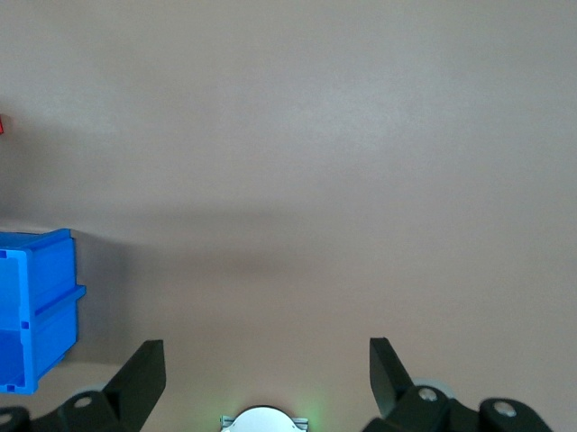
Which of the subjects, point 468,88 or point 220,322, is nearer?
point 468,88

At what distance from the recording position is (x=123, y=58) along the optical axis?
0.623 metres

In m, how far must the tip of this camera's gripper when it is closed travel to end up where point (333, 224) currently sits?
0.514

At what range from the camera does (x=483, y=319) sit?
694mm

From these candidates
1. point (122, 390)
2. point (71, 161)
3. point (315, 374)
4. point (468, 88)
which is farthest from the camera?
point (315, 374)

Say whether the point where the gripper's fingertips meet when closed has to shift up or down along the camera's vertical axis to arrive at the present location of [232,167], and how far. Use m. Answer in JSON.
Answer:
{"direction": "up", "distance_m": 0.153}

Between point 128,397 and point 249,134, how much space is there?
567 mm

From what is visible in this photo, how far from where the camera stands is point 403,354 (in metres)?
0.712

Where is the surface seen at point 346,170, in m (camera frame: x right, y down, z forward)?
(0.104, -0.087, 0.649)

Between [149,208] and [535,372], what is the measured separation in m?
0.848

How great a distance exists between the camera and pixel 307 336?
2.330ft

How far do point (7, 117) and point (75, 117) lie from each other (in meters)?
0.128

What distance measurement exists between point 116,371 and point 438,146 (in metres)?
0.795

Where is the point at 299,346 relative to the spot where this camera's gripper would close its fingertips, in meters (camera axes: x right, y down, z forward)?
(0.029, 0.207, 0.551)

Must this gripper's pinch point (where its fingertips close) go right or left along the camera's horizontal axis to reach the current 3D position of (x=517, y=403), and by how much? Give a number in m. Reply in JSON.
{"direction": "right", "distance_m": 0.074}

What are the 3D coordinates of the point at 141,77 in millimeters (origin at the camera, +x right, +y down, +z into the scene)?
(-270, -253, 628)

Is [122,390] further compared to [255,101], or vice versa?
[255,101]

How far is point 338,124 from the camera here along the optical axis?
2.081 ft

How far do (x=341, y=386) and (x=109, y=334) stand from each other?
49.6 centimetres

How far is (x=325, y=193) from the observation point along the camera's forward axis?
657 millimetres

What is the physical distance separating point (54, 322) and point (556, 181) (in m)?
0.965

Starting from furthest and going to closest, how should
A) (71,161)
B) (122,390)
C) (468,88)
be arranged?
(71,161) → (468,88) → (122,390)

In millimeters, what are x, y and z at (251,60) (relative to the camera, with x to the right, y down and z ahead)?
(-71, -279, 618)

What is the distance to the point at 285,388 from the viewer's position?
2.405 feet

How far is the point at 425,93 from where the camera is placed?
62.0 cm

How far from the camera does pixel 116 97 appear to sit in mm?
635

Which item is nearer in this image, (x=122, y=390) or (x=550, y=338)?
(x=122, y=390)
